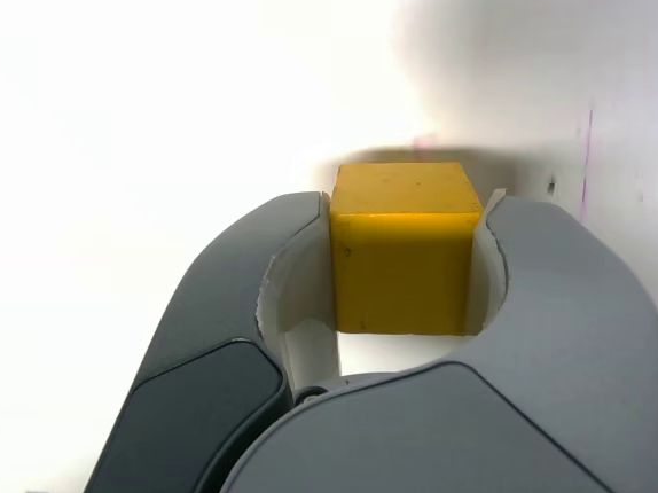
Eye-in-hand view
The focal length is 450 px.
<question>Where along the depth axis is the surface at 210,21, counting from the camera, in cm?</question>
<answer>Approximately 16.1 cm.</answer>
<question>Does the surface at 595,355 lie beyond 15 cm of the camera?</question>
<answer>no</answer>
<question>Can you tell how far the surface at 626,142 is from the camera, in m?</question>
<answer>Looks like 0.160 m.</answer>
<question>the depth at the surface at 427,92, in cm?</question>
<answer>Looks like 16.2 cm.</answer>
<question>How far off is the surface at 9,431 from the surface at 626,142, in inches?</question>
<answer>About 15.5 in, straight-line.</answer>
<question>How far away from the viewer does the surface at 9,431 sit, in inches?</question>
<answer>12.0 in from the camera.</answer>
